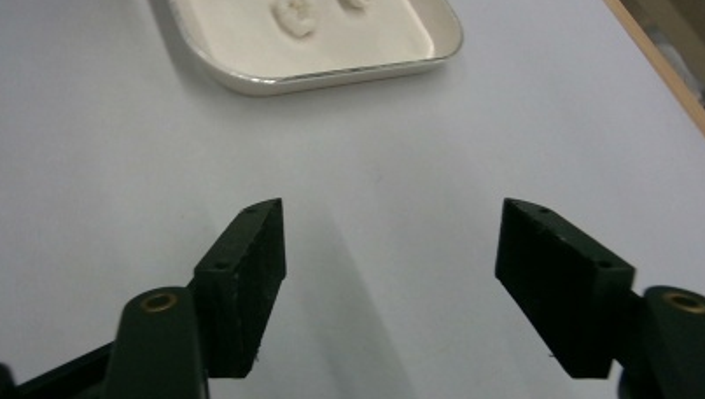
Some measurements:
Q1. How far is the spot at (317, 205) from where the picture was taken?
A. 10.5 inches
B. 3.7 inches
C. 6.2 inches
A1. C

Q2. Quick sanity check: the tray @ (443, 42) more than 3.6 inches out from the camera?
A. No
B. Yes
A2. B

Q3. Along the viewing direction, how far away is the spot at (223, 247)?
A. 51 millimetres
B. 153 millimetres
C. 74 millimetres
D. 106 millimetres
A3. C

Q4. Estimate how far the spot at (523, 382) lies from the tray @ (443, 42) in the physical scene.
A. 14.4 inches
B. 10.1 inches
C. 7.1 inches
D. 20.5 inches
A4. C

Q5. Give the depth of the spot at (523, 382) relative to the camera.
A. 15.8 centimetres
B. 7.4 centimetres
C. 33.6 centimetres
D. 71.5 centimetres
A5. A

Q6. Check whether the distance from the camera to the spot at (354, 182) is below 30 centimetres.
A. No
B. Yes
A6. B

